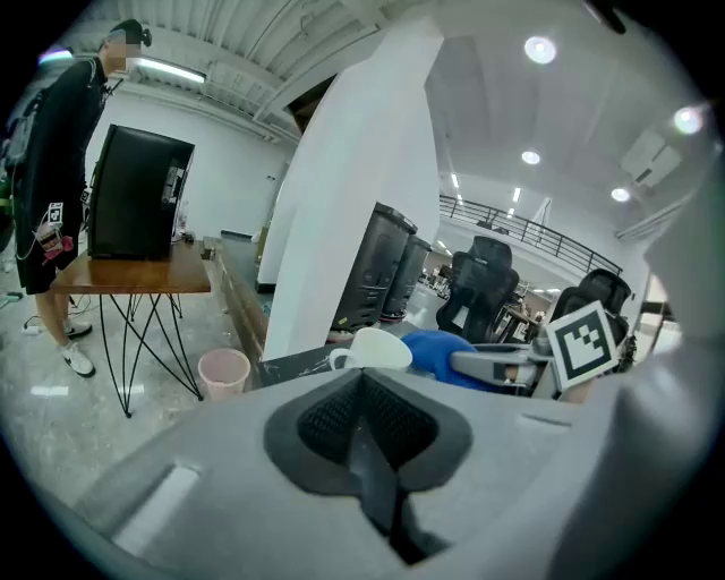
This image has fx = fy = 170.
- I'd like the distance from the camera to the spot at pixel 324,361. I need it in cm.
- 25.9 cm
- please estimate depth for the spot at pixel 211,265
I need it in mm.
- 2142 mm
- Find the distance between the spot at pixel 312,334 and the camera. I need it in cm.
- 79.3 cm
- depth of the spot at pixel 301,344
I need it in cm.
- 76.8 cm
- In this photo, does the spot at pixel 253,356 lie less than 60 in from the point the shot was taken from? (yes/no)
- Yes
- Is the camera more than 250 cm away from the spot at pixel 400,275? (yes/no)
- No
